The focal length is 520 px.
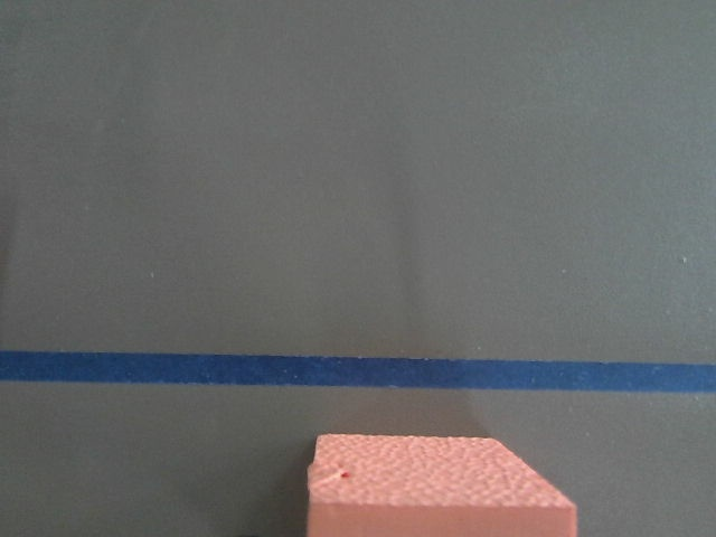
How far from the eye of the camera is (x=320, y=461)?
0.466 ft

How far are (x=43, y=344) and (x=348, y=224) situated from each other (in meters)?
0.109

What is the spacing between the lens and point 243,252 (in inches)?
6.93

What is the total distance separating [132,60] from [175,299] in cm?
8.4

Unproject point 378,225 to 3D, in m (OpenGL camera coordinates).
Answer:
(0.007, 0.016, -0.179)

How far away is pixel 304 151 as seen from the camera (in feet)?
0.589

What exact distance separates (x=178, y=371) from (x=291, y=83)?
106mm

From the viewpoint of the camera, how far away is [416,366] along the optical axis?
0.175 metres

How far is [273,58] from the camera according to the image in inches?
7.15

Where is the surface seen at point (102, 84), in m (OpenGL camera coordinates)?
(-0.088, 0.064, -0.179)

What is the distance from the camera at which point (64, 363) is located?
0.171 metres

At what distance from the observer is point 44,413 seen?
0.169 meters

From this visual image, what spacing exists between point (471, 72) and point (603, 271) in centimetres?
8.4

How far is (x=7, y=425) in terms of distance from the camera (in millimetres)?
168

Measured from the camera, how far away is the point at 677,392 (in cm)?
17.8

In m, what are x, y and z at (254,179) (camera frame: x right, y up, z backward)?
(-0.035, 0.031, -0.178)

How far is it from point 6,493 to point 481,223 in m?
0.180

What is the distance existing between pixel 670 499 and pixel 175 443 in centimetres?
16.7
